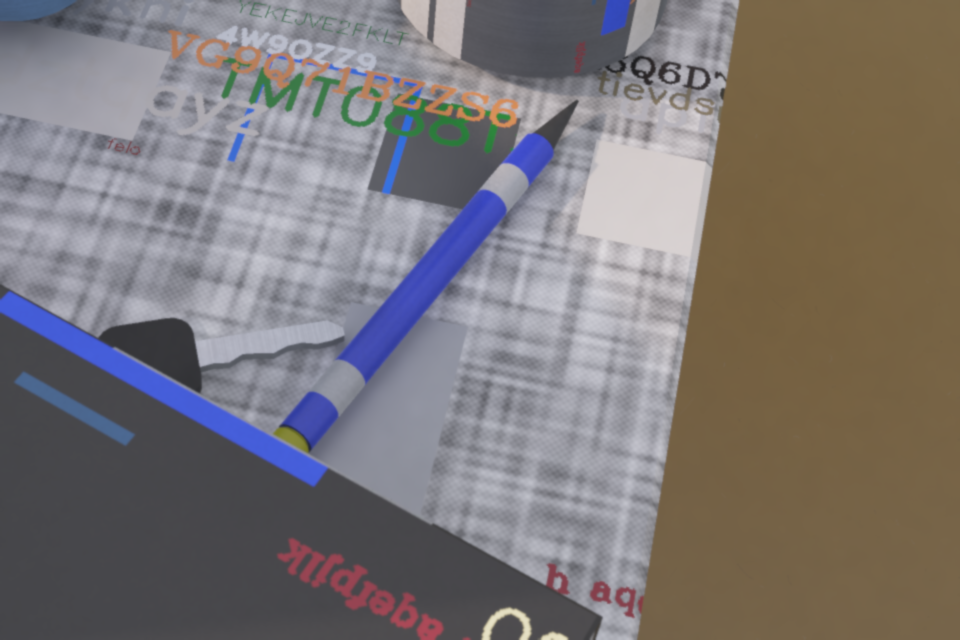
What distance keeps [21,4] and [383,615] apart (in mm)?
215

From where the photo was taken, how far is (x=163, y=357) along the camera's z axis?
1.194 ft

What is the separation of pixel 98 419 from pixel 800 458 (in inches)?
34.32

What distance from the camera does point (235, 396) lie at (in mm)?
364

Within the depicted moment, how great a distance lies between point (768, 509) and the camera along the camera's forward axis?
106.5 centimetres

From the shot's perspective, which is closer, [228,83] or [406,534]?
[406,534]

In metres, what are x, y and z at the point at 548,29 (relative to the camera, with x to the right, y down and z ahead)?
(0.017, -0.071, 0.404)

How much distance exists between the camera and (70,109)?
407mm

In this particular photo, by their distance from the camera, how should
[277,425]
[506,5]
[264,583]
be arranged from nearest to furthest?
[264,583], [277,425], [506,5]

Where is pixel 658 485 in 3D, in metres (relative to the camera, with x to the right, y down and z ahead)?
(0.039, 0.036, 0.360)

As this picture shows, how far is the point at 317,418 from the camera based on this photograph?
35.3cm

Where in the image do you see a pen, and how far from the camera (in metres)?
(421, 287), 0.374 metres

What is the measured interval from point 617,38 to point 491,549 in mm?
140

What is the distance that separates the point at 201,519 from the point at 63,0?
0.19 meters

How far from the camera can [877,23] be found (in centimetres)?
133.1

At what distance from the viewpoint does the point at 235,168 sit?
0.40m

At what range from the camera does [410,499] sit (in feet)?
1.16

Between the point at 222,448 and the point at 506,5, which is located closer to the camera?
the point at 222,448
